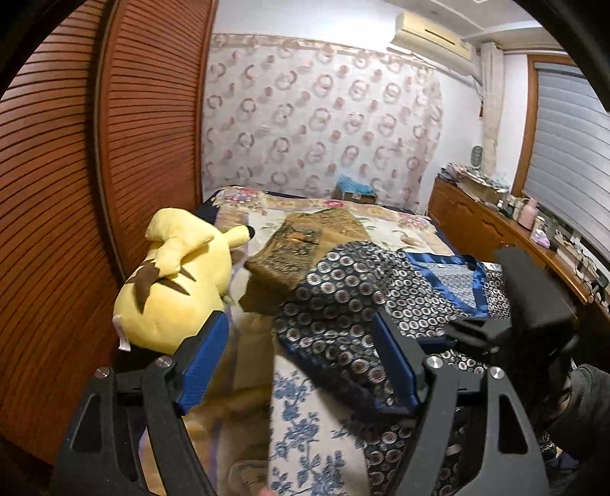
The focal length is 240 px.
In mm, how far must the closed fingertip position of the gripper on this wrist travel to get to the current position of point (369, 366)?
131

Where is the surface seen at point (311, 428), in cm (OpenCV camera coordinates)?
(1.3, 17.1, 18.9)

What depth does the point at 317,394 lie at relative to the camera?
22.4 cm

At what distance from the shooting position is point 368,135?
73.75 inches

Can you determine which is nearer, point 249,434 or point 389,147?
point 249,434

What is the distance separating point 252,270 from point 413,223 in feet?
4.733

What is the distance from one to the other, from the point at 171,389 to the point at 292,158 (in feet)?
7.078

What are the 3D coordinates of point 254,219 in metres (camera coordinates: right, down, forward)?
(-0.222, -0.190, 1.174)

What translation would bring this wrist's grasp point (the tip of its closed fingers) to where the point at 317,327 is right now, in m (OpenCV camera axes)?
(0.022, 0.047, 0.132)

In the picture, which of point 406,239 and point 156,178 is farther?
point 406,239

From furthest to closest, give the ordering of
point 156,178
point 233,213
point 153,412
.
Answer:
1. point 233,213
2. point 156,178
3. point 153,412

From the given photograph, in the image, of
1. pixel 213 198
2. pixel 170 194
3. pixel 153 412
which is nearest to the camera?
pixel 153 412

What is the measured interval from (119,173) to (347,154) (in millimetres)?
1902

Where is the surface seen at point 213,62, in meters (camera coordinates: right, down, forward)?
(-0.749, -1.709, 1.449)

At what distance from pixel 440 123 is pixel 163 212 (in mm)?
2422

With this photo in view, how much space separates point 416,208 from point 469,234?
735 mm

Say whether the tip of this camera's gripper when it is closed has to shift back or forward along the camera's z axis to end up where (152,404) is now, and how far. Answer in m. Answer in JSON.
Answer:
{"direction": "back", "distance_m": 0.079}

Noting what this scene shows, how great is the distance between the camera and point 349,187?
2.020m

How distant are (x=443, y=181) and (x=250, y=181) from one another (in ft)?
6.262

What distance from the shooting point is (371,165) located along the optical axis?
202.5cm

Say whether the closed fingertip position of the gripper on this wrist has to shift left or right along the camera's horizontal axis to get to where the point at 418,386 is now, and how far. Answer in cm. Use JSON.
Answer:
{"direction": "right", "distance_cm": 4.2}

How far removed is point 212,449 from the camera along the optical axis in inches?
12.14

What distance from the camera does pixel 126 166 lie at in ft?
1.741

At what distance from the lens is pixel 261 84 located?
1.614 metres

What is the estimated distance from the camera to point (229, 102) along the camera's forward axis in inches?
66.66

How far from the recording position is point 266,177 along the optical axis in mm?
2106

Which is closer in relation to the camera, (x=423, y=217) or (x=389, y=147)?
(x=423, y=217)
